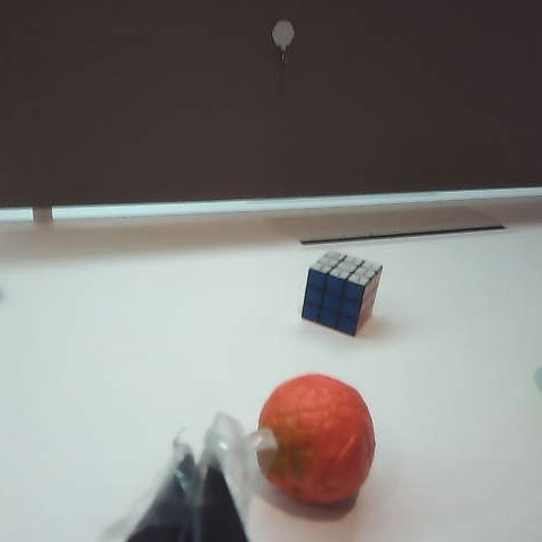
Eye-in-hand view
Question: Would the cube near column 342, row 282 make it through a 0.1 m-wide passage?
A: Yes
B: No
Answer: A

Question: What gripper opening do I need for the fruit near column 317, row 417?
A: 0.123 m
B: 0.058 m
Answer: B

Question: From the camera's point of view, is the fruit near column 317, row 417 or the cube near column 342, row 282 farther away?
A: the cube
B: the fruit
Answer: A

